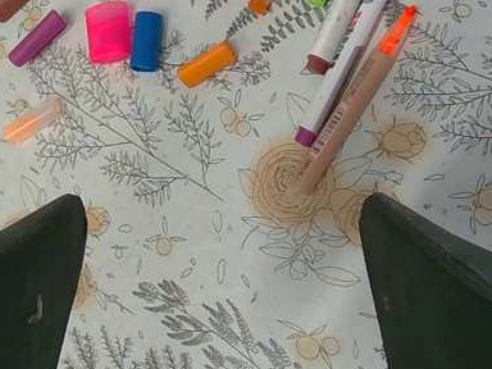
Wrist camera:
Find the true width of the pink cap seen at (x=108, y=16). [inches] roughly 1 in
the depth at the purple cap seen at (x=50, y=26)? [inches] 13 in or so.
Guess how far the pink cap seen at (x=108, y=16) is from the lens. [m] That's 0.31 m.
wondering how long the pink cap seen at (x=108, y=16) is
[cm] Estimated 3 cm.
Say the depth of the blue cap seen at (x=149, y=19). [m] I'd say 0.30 m.
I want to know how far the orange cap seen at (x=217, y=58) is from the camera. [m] That's 0.29 m.
